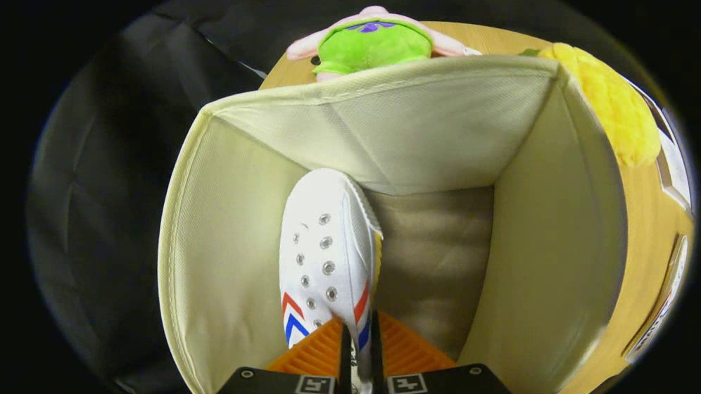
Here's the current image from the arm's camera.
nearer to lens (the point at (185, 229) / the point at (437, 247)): The point at (185, 229).
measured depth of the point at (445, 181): 19.2 centimeters.
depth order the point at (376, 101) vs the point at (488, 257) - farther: The point at (488, 257).
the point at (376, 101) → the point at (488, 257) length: 19.5 centimeters.
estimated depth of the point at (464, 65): 6.7 centimeters.
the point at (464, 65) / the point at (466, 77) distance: 0.7 centimeters.
